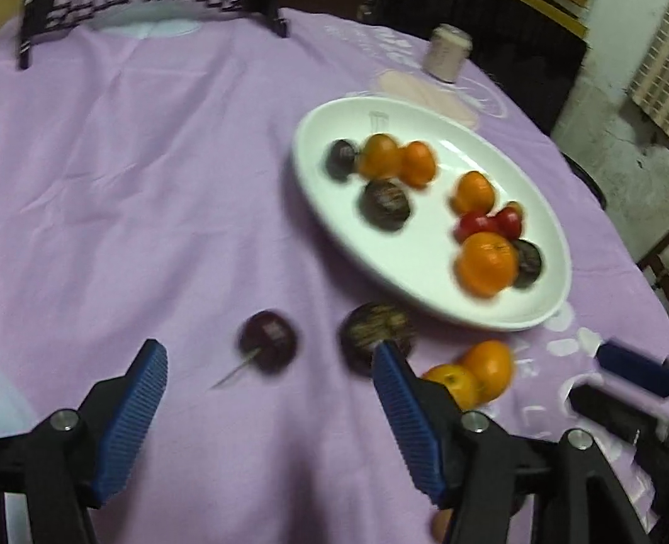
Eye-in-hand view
- the point at (101, 35) depth: 36.9 cm
- the point at (101, 35) ↔ the point at (180, 45) distance: 11.5 cm
- the point at (136, 488) depth estimate: 13.4 cm
- lens-to-point at (464, 534) distance: 5.2 cm
- distance camera to the point at (38, 148): 22.6 cm
